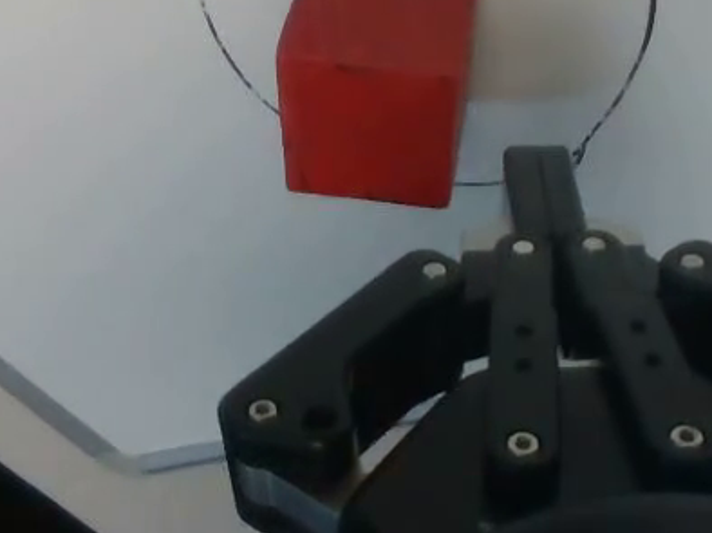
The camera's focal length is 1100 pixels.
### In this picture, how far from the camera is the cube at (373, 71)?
~11.1 inches

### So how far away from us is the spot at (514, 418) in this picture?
~5.4 inches

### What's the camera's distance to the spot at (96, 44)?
~14.4 inches

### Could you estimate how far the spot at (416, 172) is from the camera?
~12.0 inches

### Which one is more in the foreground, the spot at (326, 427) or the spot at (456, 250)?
The spot at (326, 427)

